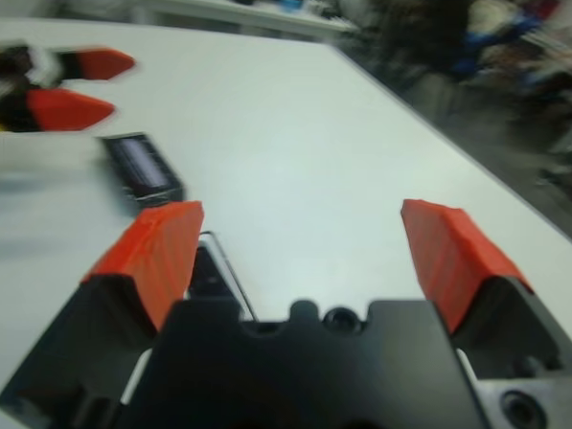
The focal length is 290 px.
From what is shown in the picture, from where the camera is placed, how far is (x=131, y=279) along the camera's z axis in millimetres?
72

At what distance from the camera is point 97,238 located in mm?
276

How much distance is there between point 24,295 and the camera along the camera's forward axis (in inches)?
8.95

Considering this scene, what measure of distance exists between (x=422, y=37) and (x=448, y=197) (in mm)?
2306

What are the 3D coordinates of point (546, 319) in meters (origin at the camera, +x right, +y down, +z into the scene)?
(0.056, 0.023, 0.057)

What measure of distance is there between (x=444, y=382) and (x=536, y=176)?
2829 millimetres

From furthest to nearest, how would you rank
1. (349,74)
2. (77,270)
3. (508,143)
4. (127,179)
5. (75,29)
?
(508,143) → (349,74) → (75,29) → (127,179) → (77,270)

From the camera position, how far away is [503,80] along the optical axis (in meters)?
3.165

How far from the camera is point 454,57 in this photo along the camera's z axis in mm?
2126

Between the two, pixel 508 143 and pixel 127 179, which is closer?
pixel 127 179

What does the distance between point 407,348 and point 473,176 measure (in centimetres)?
56.7

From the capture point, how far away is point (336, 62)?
737 millimetres

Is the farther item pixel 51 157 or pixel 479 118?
pixel 479 118

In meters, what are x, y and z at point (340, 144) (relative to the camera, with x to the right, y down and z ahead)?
(0.092, -0.118, 0.486)

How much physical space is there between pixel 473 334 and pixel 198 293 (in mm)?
205

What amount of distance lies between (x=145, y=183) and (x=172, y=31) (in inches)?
20.52

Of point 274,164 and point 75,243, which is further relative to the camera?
point 274,164

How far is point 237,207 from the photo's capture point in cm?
34.1

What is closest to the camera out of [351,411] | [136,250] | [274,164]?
[351,411]

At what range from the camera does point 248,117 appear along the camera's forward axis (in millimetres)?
480

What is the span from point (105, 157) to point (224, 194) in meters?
0.146

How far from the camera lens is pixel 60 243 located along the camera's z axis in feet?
0.870

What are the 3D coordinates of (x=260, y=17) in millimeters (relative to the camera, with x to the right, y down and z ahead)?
(-74, -568, 867)
